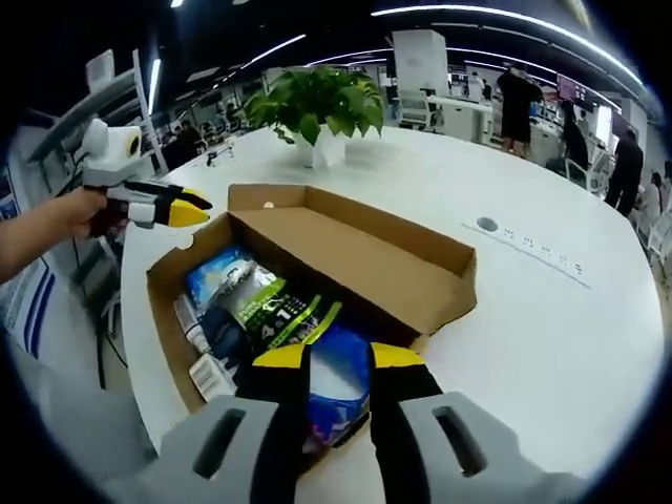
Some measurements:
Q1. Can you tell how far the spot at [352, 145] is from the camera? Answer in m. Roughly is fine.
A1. 0.74

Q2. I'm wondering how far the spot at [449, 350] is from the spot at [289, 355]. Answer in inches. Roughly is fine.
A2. 7

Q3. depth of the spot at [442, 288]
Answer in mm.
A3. 203

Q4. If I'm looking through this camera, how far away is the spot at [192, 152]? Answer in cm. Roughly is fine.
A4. 221

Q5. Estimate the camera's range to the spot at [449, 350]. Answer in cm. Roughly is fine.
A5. 19

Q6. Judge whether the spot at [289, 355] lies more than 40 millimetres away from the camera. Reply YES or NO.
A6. YES

